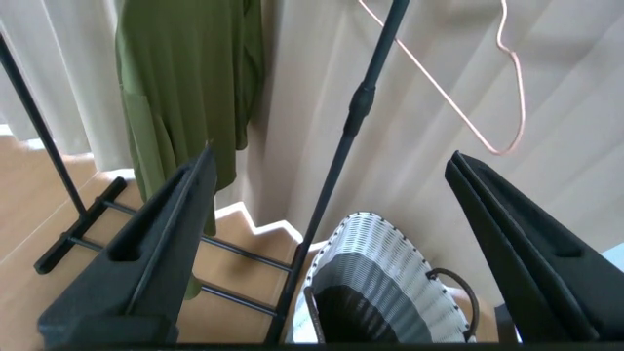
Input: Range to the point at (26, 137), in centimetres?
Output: around 115.1 cm
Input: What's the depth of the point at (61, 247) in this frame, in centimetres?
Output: around 98.1 cm
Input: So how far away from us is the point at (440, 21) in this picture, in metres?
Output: around 0.638 m
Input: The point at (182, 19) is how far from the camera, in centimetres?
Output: around 45.3 cm
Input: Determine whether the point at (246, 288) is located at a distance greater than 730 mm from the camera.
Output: yep
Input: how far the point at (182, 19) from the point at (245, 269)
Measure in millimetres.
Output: around 826 mm
